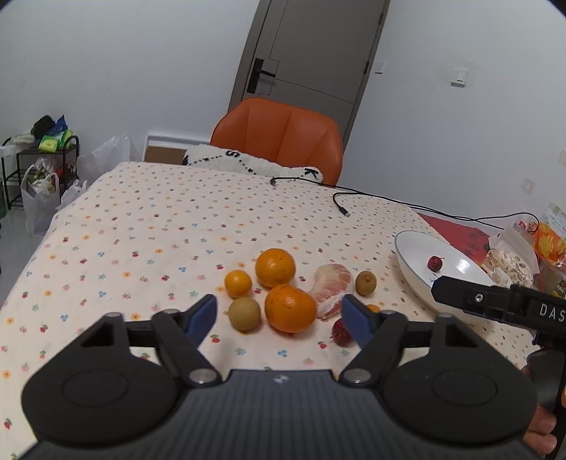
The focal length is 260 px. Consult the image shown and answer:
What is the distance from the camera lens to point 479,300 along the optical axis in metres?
0.121

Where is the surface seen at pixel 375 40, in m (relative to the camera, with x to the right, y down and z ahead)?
(0.677, -1.402, 1.413)

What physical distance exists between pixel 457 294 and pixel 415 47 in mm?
1654

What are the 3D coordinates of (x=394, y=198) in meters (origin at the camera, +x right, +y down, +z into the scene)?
(0.618, -0.208, 1.338)

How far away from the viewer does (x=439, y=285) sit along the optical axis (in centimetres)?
15.2

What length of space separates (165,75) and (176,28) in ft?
1.041

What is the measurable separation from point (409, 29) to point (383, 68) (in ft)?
1.170

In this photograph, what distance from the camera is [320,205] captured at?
1.590 ft

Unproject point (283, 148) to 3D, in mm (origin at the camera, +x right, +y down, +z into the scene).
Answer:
(9, -325, 943)

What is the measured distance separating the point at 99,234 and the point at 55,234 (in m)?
0.059

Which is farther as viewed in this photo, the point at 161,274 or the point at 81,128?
the point at 81,128

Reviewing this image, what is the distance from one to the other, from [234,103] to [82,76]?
106.7 centimetres

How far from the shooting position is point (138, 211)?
0.303m

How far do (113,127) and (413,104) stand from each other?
5.939 ft

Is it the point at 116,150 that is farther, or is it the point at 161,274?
the point at 116,150

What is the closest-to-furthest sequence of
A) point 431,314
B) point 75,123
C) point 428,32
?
point 431,314
point 428,32
point 75,123

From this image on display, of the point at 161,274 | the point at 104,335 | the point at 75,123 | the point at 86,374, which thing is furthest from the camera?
the point at 75,123

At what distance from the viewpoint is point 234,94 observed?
1.454 metres

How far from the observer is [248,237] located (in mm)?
324

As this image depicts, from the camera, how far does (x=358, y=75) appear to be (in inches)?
61.12

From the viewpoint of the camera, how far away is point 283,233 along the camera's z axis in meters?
0.356

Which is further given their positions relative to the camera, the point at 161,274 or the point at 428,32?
the point at 428,32

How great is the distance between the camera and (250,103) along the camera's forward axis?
89.2 cm
